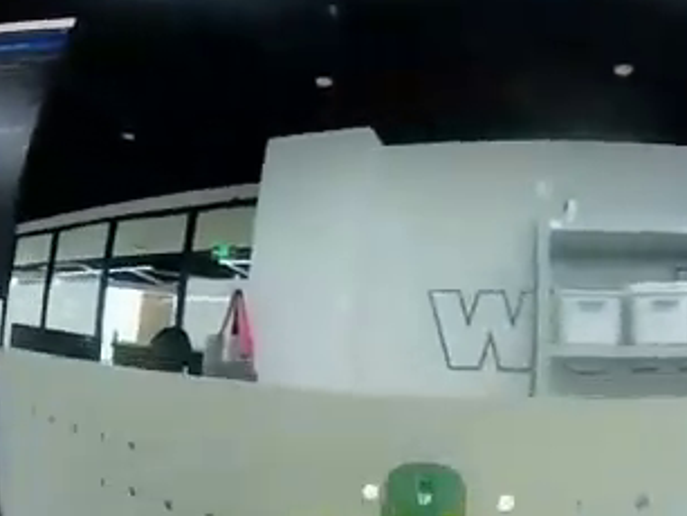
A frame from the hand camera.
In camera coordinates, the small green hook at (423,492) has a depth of 0.119 m.
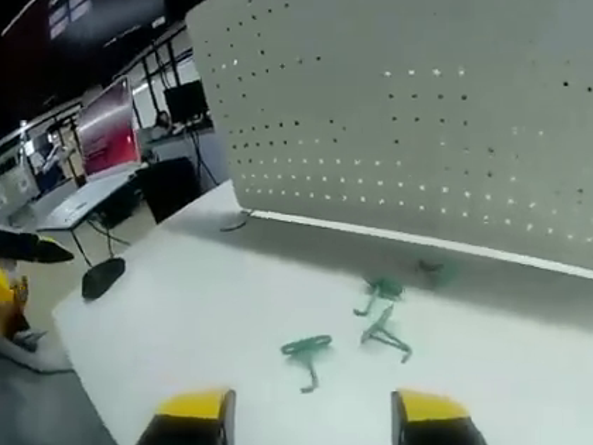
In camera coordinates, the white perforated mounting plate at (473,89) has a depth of 0.224 m.
